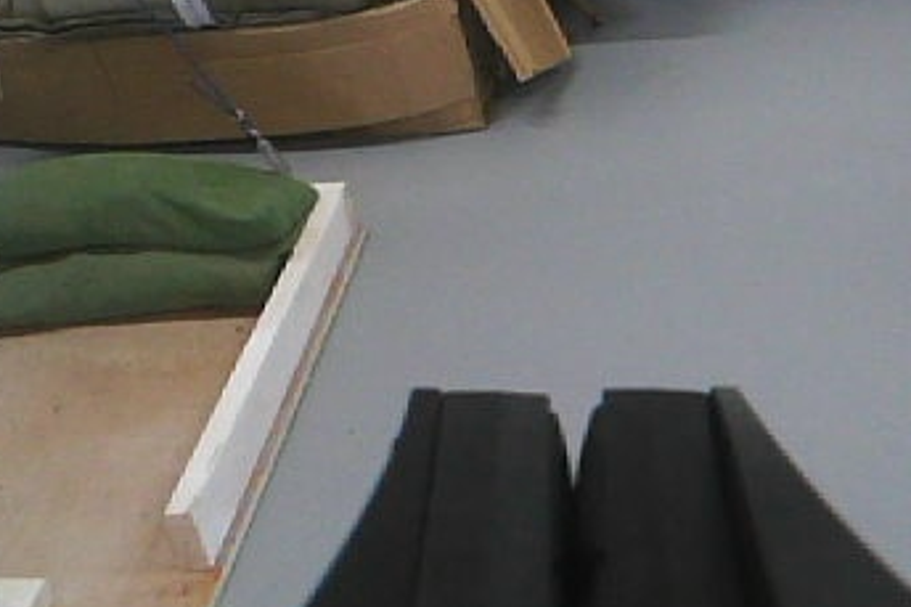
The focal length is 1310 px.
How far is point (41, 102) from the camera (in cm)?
216.7
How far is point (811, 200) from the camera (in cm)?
184.2
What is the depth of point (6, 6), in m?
2.046
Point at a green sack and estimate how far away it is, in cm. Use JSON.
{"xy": [88, 200], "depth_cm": 170.2}
